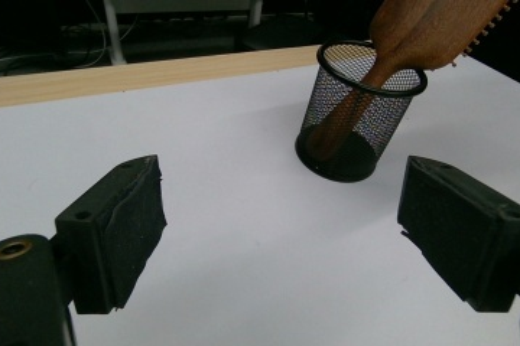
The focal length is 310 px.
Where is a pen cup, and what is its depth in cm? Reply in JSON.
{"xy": [345, 163], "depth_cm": 28.1}
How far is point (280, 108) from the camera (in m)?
0.365
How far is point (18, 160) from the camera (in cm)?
25.5
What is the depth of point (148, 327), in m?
0.183
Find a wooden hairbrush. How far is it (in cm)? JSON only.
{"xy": [423, 30], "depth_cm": 24.6}
